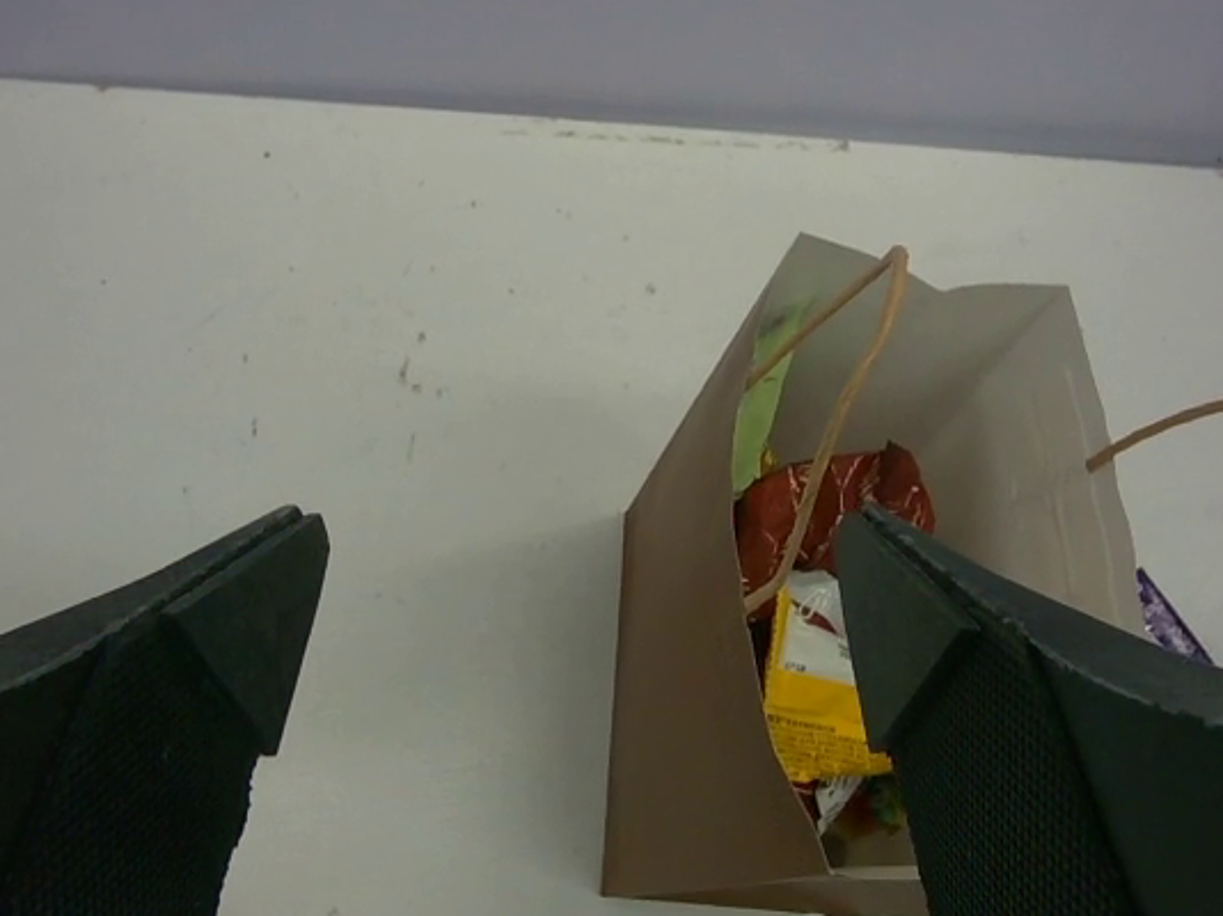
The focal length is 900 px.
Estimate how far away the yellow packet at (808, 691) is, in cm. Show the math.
True span ~ 6.6 cm
Endpoints: (776, 604), (839, 774)
Span in the image = sqrt((839 - 776)**2 + (774 - 604)**2) = 181 px
Distance from the camera = focal length * true span / span in the image = 900 * 6.6 / 181 = 32.8 cm
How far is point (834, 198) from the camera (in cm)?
70.9
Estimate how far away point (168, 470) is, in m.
0.502
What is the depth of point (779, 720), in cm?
30.3
